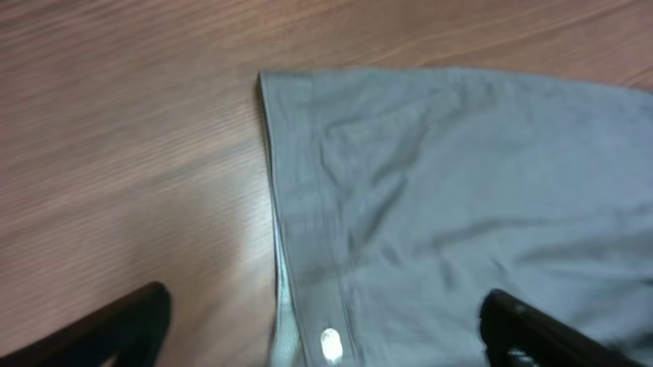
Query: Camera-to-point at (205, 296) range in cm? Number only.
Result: 24.1
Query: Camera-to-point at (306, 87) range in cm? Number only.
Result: 28.9
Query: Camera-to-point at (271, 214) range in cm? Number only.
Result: 26.3
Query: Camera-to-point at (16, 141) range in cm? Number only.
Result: 22.8
